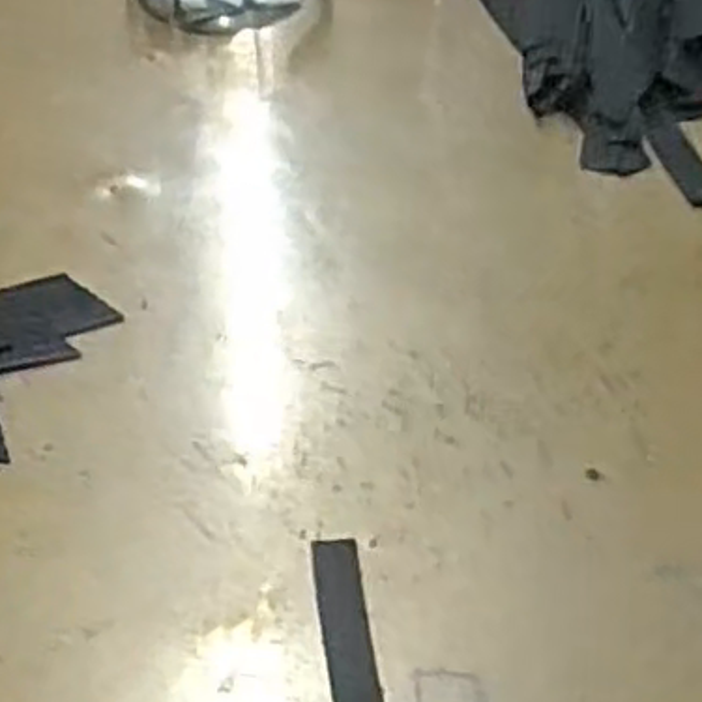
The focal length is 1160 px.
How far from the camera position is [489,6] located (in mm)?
583

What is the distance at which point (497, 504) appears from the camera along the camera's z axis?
0.420 meters

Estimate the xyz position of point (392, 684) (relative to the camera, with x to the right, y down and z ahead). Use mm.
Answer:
(13, 111, 382)

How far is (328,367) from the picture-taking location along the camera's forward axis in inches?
17.87

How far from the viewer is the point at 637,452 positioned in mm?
435

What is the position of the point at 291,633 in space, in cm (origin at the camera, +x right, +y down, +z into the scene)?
(-2.1, 9.7, 39.3)

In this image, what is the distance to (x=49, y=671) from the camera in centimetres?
38.6

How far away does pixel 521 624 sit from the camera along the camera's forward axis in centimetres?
39.5

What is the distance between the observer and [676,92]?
0.540 meters

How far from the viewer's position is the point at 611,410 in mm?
445

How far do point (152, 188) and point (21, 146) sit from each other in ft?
0.215

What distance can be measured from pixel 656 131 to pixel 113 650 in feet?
1.065

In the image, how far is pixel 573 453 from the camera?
43.3 centimetres

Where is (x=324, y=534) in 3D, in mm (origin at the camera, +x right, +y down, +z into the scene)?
(-10, 66, 413)
